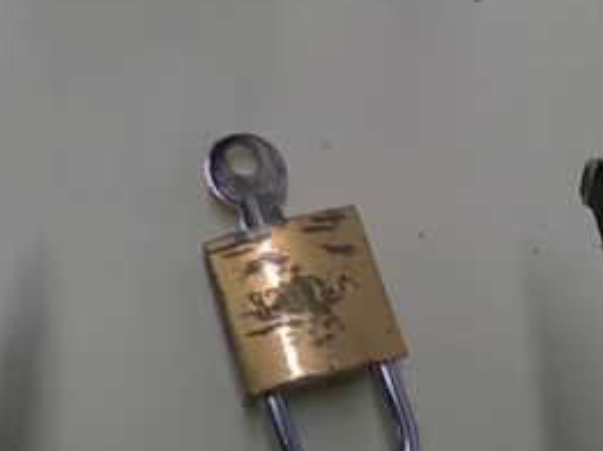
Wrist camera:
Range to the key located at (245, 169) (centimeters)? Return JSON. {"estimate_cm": 14.3}
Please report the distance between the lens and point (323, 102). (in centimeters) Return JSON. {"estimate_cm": 14.9}
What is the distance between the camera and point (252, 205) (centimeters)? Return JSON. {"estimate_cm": 13.9}
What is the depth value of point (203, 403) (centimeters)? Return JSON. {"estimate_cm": 13.1}
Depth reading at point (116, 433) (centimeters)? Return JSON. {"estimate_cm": 12.8}
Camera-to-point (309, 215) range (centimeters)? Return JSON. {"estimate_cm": 13.5}
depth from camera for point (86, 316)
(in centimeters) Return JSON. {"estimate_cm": 13.3}
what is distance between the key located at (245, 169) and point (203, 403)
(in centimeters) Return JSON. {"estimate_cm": 3.6}
